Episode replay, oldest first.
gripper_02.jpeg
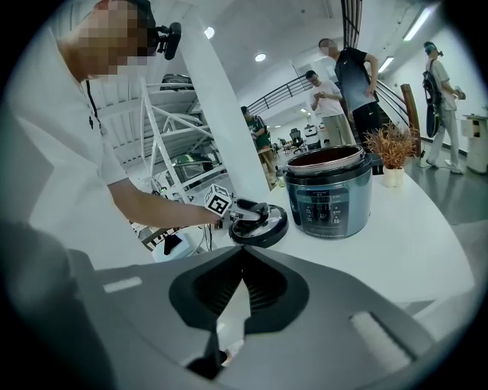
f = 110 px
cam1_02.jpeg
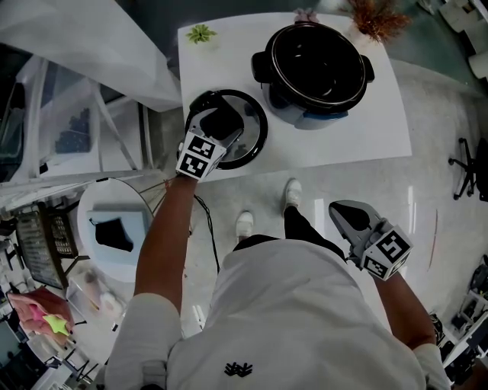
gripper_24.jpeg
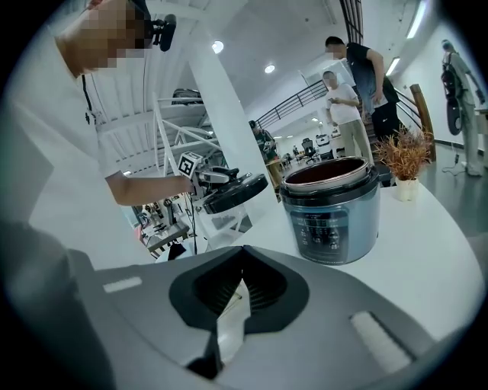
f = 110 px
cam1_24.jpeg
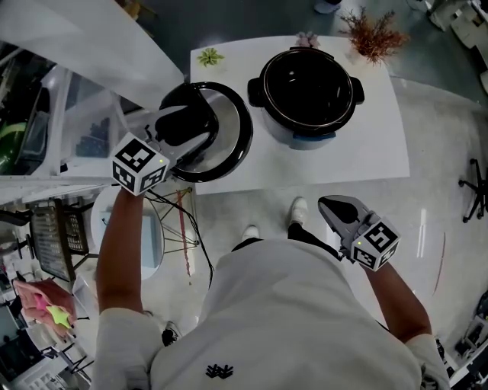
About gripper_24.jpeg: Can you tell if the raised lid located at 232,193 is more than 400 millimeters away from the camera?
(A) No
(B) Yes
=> A
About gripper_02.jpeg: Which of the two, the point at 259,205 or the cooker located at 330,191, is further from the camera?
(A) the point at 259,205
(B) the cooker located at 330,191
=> A
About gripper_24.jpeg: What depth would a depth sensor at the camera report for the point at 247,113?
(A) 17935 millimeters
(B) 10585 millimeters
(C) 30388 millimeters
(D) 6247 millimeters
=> D
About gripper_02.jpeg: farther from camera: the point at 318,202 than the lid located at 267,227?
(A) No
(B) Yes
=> A
